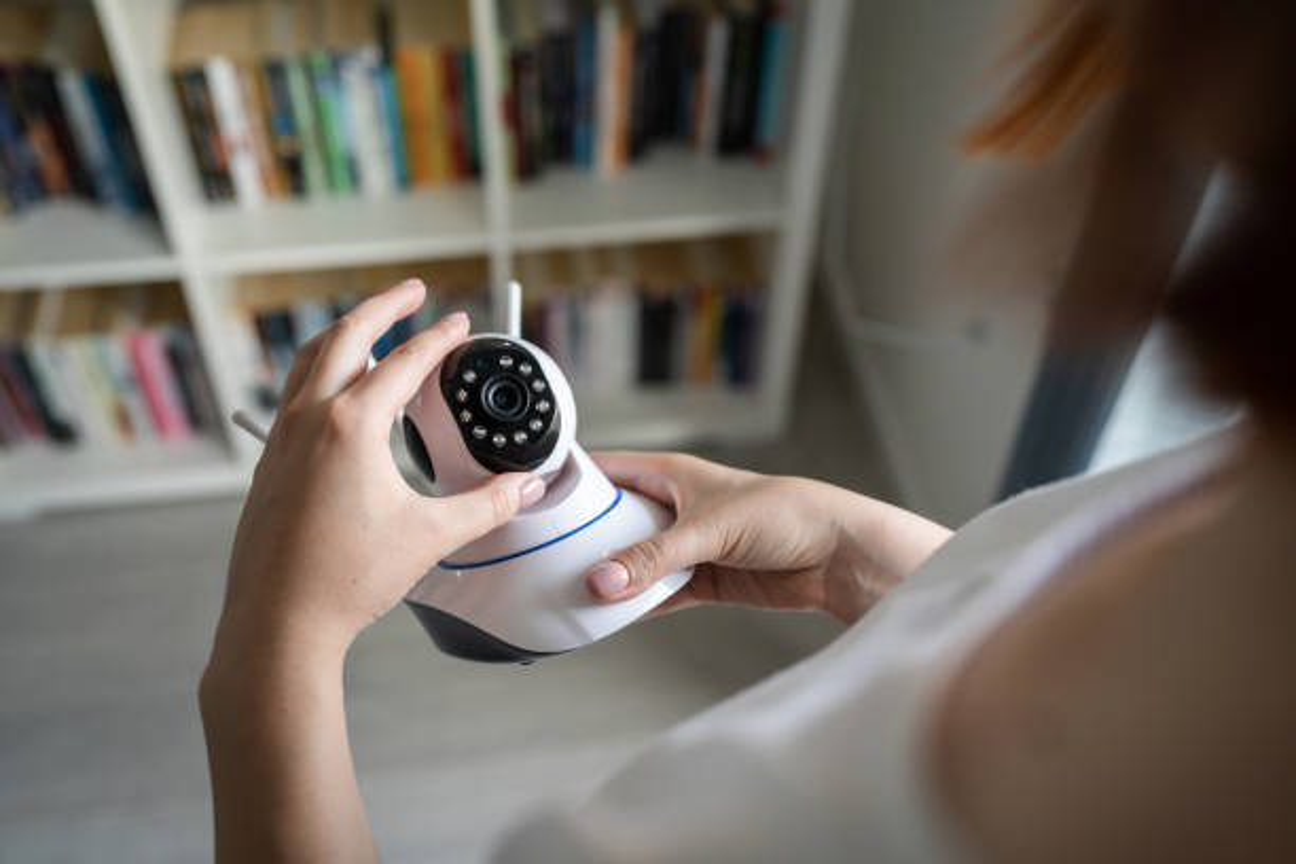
Identify whichever of the shelf at <342, 231> and the point at <1210, 670> lies farther from the camera. Answer: the shelf at <342, 231>
When you look at this picture and think about how far things are from the camera, which would you say is nearer, the book at <234, 132> or the point at <1261, 740>? Answer: the point at <1261, 740>
what depth is the point at <140, 66> at Answer: 1.93 m
Find the real distance, not the image one, between the point at <140, 66> and the book at <234, 132>. Answer: 0.17 m
Please report the distance between the lens and the point at <1150, 242>. Answer: 0.92 m
